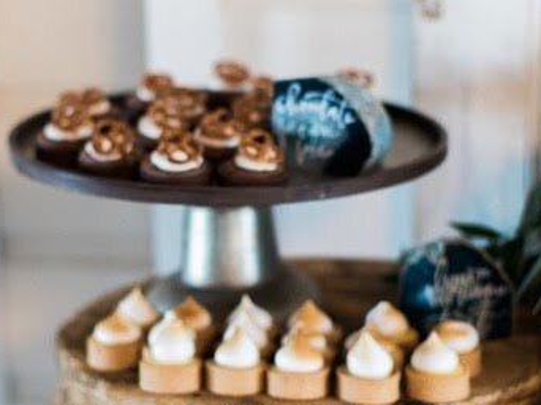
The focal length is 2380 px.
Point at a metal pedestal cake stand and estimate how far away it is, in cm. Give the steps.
Position in the image: (239, 212)
Endpoints: (21, 171), (442, 162)
Span in the image = √((442 − 21)² + (171 − 162)²) = 421 px
True span ≈ 30.5 cm
Distance from the camera = focal length × true span ÷ span in the image = 2380 × 30.5 ÷ 421 = 172.4 cm
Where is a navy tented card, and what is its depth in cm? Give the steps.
Position in the image: (329, 125)
Endpoints: (272, 105), (389, 144)
Span in the image = √((389 − 272)² + (144 − 105)²) = 123 px
True span ≈ 8.5 cm
Distance from the camera = focal length × true span ÷ span in the image = 2380 × 8.5 ÷ 123 = 164.5 cm
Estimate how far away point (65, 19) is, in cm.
194.8
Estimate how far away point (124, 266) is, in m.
2.00
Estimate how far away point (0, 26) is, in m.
1.96
